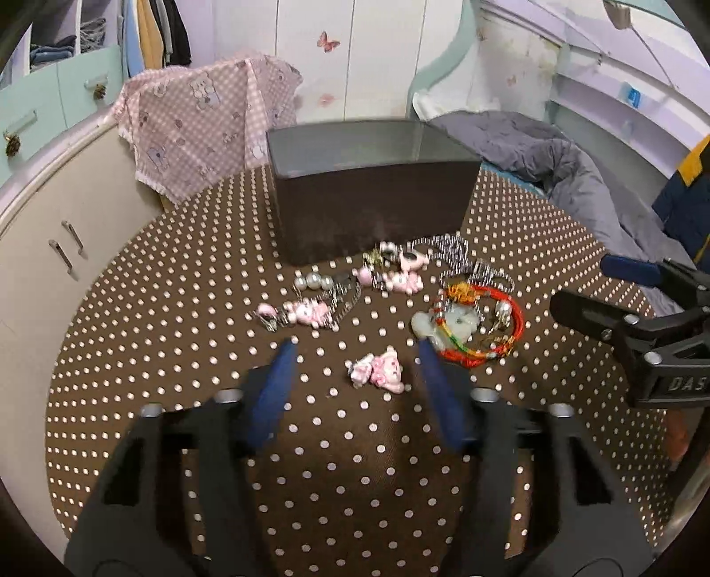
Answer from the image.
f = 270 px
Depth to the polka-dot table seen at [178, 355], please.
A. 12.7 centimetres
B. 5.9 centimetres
A
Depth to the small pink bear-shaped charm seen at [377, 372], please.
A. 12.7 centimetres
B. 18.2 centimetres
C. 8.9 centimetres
A
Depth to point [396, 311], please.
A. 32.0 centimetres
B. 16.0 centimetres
B
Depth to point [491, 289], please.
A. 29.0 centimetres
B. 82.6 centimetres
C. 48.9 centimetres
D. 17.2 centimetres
D
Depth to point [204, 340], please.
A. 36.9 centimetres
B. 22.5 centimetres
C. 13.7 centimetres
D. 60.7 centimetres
C
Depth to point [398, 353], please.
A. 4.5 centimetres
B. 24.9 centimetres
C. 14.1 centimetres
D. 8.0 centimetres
C
